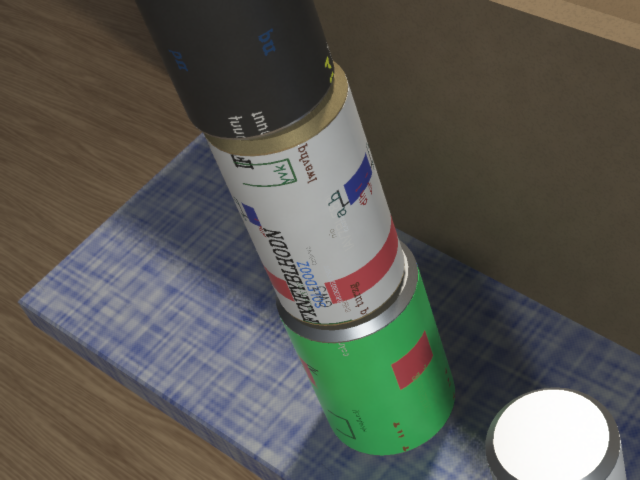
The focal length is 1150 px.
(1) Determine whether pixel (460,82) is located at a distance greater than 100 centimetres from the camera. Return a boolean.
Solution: False
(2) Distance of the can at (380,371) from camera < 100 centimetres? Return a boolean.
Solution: True
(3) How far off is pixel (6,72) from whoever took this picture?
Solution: Pixel (6,72) sits about 279.2 centimetres away.
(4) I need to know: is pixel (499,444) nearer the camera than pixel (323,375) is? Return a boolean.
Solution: True
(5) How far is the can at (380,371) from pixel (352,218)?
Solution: About 9.9 centimetres apart.
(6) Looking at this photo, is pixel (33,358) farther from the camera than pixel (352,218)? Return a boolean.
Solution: True
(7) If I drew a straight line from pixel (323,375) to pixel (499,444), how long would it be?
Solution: Straight line: 14.3 centimetres.
